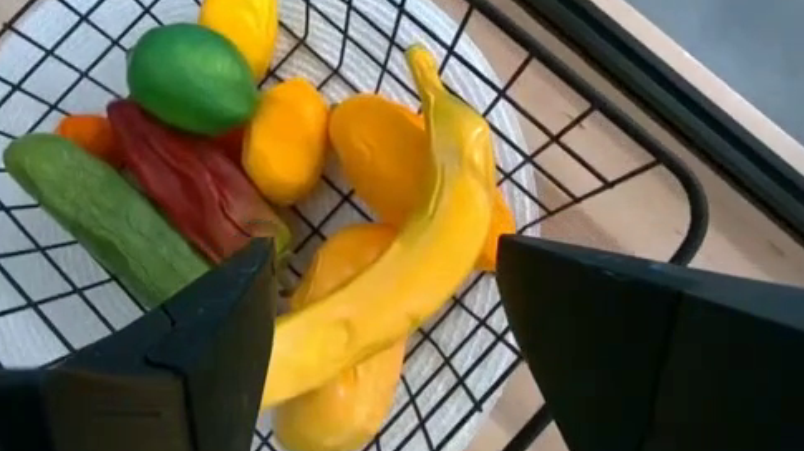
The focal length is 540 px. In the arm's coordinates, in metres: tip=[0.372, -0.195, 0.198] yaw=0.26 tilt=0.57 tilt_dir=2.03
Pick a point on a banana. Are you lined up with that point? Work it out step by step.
Banana: at (421, 256)
Spot straight below the gripper: (396, 266)
Offset right in the picture ≈ 0.010 m
Offset up in the picture ≈ 0.004 m
Picture right, in the arm's axes = (cos(yaw), sin(yaw)) = (cos(0.26), sin(0.26)) = (0.966, 0.257)
Picture up, in the arm's axes = (-sin(yaw), cos(yaw)) = (-0.257, 0.966)
Move = offset right · picture right + offset up · picture up = 0.010 · (0.966, 0.257) + 0.004 · (-0.257, 0.966) = (0.009, 0.006) m
Goal = tip + move = (0.372, -0.195) + (0.009, 0.006) = (0.381, -0.189) m
Length of the move = √(0.009² + 0.006²) = 0.011 m
Lined up (within 0.02 m)? 0.011 < 0.02, so yes
